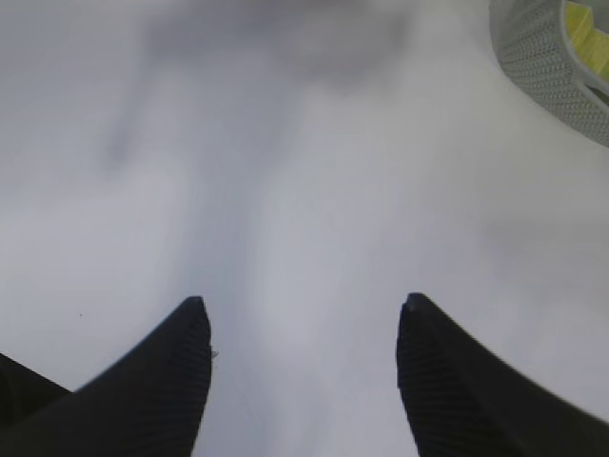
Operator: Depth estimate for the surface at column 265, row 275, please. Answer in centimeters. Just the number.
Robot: 32.8
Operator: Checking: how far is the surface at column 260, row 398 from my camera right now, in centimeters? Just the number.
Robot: 33.8
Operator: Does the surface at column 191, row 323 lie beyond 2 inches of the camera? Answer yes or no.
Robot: Yes
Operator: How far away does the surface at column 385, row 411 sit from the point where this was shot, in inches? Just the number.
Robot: 13.7
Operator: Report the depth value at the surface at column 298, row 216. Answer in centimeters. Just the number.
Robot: 32.6
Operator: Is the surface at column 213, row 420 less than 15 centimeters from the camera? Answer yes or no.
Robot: No
